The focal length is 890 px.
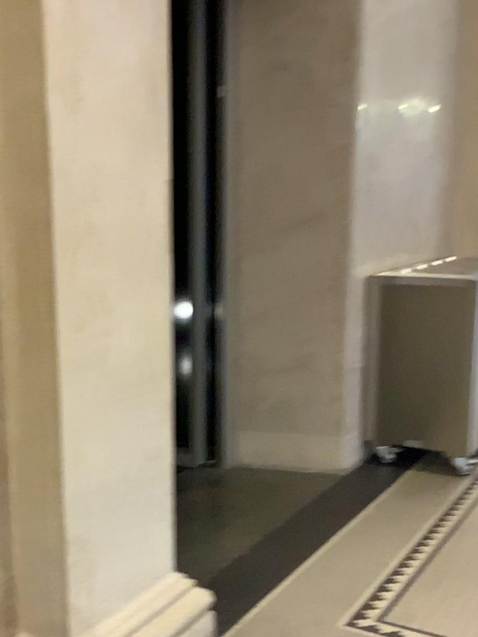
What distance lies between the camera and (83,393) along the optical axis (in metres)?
2.35

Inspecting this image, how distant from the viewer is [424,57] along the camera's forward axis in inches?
198

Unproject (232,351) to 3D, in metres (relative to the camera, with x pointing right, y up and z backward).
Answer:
(-0.03, -0.18, -4.60)

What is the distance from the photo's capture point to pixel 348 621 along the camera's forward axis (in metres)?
3.01

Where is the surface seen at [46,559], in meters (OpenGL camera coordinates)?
(-0.51, -0.63, -2.28)

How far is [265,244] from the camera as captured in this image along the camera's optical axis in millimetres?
4485

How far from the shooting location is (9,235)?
2185 millimetres

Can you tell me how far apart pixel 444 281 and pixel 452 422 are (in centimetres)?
72

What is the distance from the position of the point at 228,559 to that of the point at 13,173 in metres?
1.95

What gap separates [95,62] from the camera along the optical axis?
7.54ft

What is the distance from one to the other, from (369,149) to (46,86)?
9.27 feet

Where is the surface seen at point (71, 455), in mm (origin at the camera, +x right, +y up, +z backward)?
(-439, -359, -2285)

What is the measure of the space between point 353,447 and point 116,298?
101 inches

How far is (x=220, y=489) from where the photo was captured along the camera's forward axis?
14.3 ft

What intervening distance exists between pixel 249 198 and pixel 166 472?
2.03m

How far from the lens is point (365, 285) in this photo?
15.2 ft

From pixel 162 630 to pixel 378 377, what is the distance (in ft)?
7.64

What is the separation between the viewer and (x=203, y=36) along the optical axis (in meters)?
4.36
